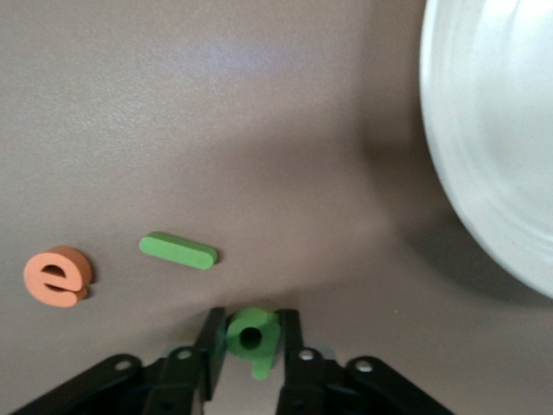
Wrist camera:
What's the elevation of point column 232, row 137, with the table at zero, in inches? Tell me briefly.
Its height is 0.0 in.

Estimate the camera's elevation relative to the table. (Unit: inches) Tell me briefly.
The camera is at 5.5 in.

